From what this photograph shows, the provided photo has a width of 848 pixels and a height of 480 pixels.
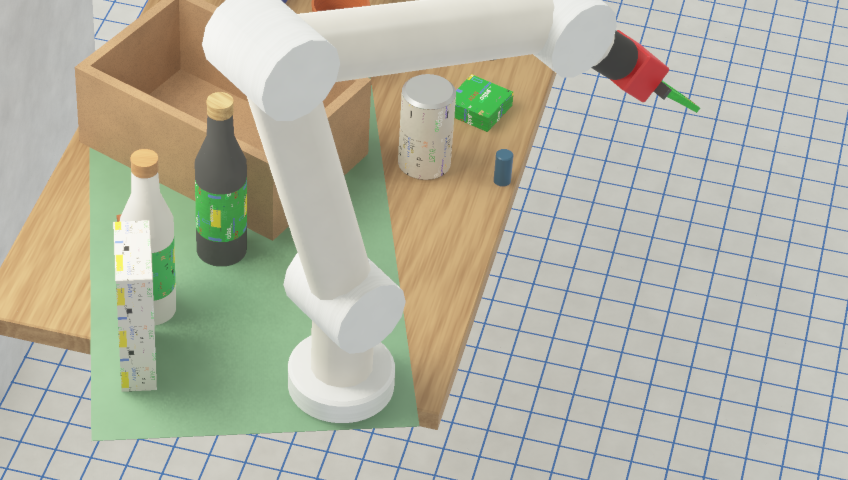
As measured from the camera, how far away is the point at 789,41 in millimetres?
4533

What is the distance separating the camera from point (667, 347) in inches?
154.49

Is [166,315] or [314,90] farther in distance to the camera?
[166,315]

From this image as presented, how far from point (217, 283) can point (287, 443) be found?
3.084 ft

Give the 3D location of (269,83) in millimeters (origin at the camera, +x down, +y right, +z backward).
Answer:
(-147, -145, -2256)

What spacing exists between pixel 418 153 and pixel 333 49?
2.198 feet

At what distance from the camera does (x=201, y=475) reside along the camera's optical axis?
144.62 inches

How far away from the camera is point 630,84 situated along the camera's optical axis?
2.697m

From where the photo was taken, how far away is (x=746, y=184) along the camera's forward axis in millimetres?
4228

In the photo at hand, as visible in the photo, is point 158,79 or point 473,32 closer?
point 473,32

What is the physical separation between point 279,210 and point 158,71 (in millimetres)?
315

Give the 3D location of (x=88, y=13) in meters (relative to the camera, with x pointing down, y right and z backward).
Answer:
(-0.358, -0.531, -3.804)

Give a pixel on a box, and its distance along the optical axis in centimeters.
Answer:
[481,102], 305.8 centimeters

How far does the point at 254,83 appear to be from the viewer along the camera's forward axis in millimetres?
2265

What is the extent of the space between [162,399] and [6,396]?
3.756 ft

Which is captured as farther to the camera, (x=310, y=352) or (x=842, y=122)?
(x=842, y=122)

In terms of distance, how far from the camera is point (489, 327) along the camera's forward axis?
393.7cm

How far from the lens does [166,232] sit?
2.687m
